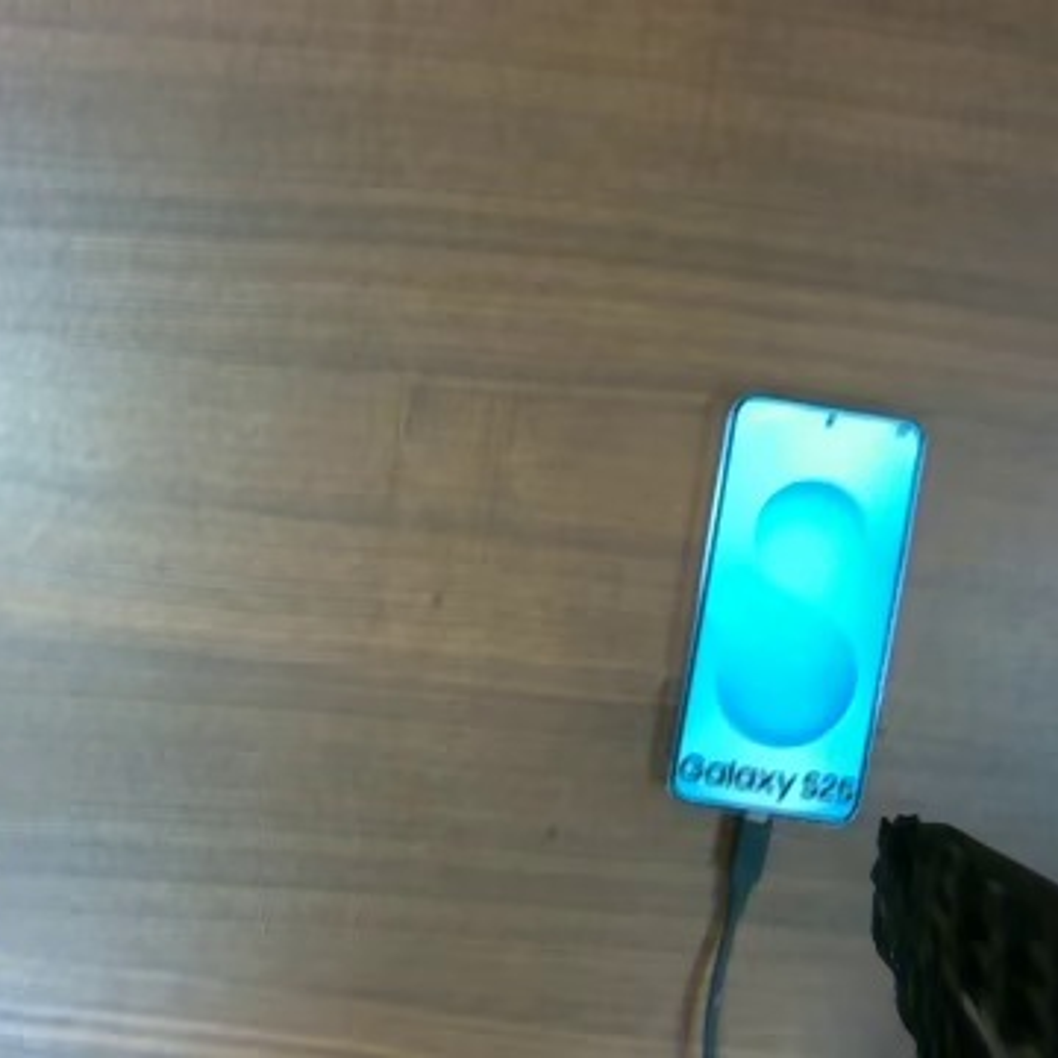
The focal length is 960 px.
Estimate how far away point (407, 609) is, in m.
0.338
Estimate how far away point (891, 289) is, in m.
0.340
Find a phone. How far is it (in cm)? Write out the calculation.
Position in the image: (821, 465)
Opposite edges: (760, 811), (830, 409)
Apparent span = √((830 - 760)² + (811 - 409)²) = 408 px
Real span ≈ 14.4 cm
Distance from the camera = focal length · real span / apparent span = 960 · 14.4 / 408 = 33.9 cm
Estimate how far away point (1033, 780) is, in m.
0.351
